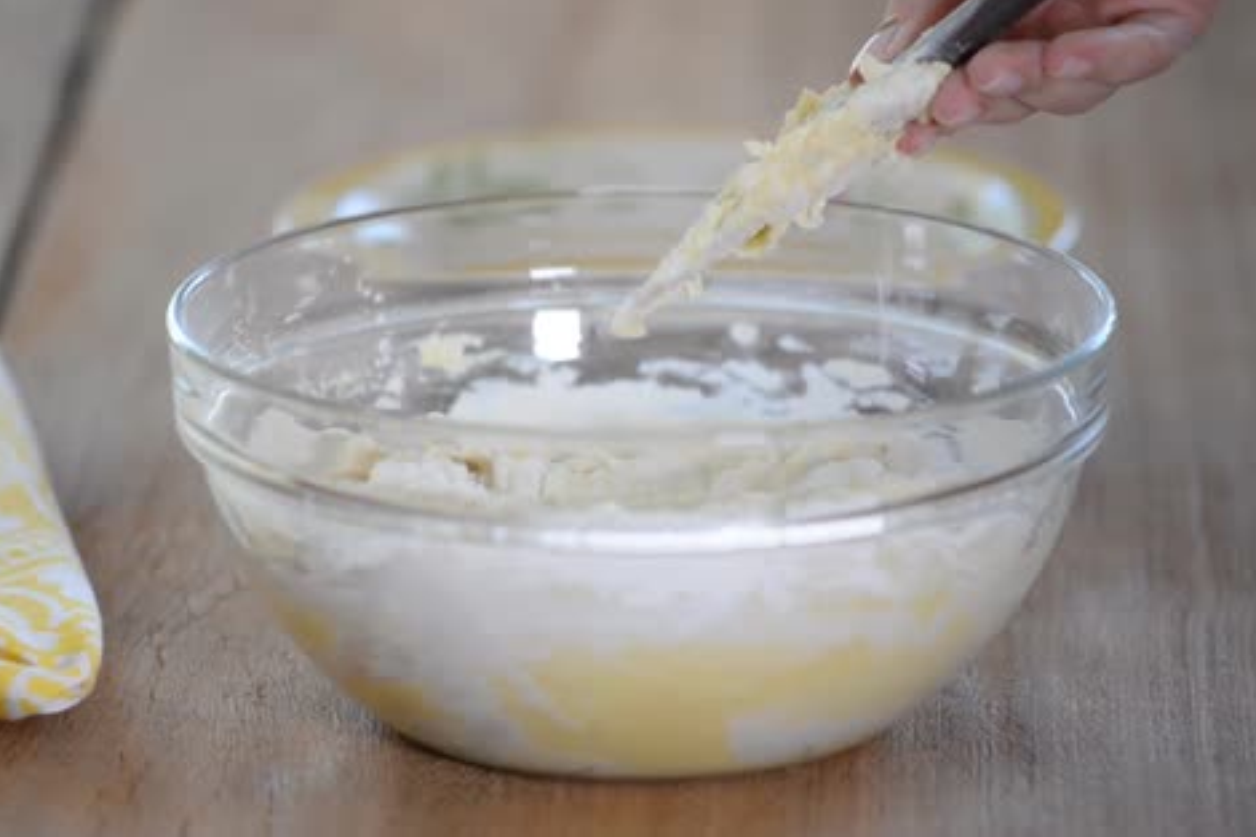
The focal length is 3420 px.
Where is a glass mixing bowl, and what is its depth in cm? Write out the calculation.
Position in the image: (642, 471)
Edges: (201, 463), (1075, 471)
Apparent size = √((1075 − 201)² + (471 − 463)²) = 874 px
Physical size ≈ 21.3 cm
Depth = focal length × physical size / apparent size = 3420 × 21.3 / 874 = 83.3 cm
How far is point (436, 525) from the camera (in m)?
0.81
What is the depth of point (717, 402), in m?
1.01
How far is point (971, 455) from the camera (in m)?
0.82
